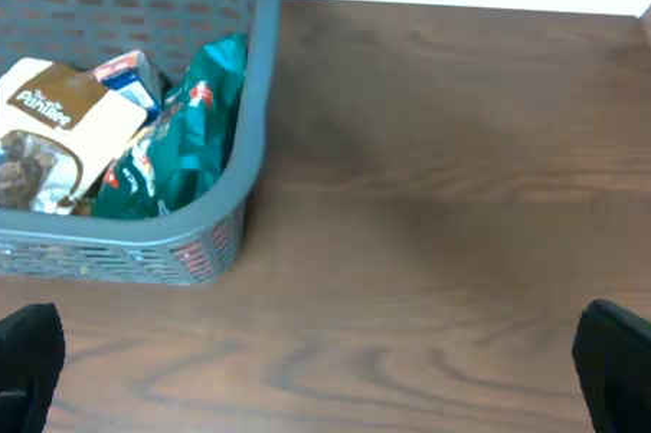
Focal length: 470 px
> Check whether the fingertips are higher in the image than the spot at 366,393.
yes
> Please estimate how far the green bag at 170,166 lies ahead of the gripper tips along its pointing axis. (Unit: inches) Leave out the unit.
10.9
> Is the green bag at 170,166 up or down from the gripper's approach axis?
down
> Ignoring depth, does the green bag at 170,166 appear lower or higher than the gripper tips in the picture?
higher
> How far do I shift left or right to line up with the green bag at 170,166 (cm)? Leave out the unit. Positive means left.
+12.8
